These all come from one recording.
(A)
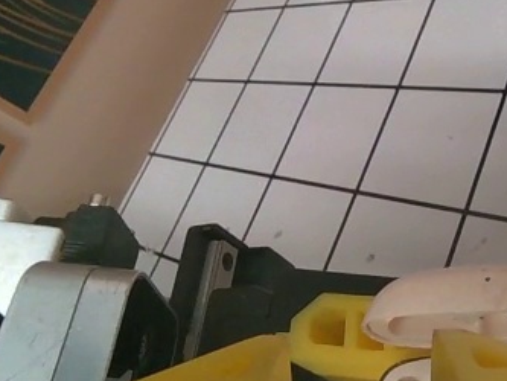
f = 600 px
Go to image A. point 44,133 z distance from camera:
27.9 inches
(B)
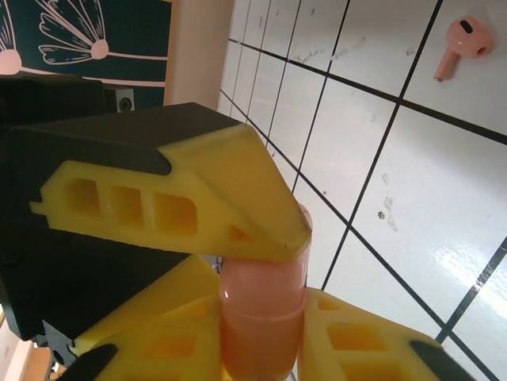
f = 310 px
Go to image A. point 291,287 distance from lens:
6.9 inches
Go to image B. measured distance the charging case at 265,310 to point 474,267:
5.5 inches
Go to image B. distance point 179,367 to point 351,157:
8.8 inches
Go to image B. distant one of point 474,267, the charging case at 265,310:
point 474,267
